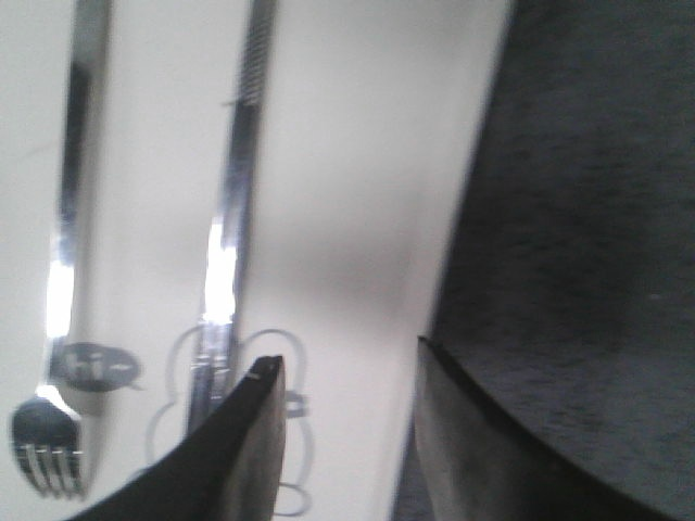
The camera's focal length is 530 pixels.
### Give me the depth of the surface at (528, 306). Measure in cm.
18.5 cm

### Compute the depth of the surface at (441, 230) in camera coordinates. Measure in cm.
17.5 cm

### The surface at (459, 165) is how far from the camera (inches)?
6.6 in

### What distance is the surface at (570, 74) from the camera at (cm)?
17.0 cm

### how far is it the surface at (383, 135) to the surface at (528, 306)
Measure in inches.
3.0 in

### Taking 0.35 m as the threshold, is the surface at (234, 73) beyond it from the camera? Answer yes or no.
No

